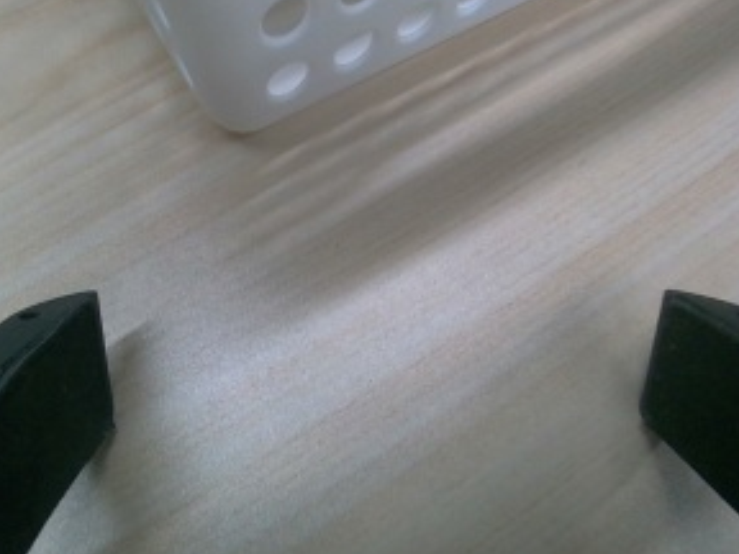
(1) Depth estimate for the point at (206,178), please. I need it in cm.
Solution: The depth is 11.0 cm.
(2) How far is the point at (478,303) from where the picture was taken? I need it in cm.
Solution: That's 10.6 cm.
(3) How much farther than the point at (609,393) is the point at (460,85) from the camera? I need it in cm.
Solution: I'd say 2.1 cm.
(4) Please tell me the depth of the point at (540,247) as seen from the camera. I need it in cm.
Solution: About 11.1 cm.
